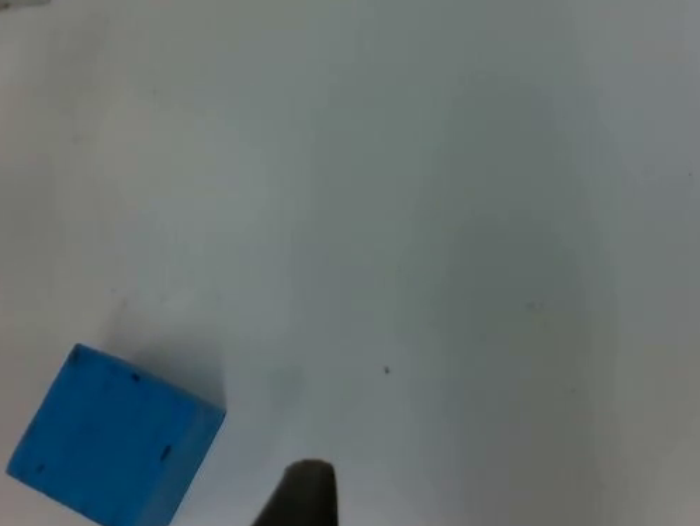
### Less than 0.51 m from the camera: is that where point (59, 99) is? (yes/no)
Yes

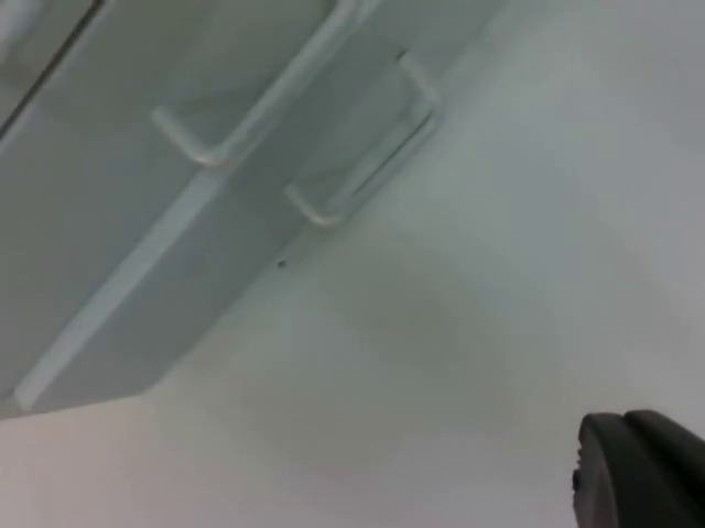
### Less than 0.25 m from the camera: is that where point (216, 449) is? (yes/no)
No

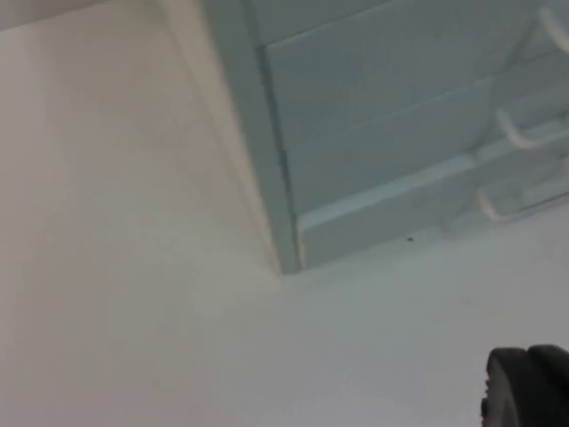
### Less than 0.77 m from the camera: is that where point (537, 206) is? (yes/no)
Yes

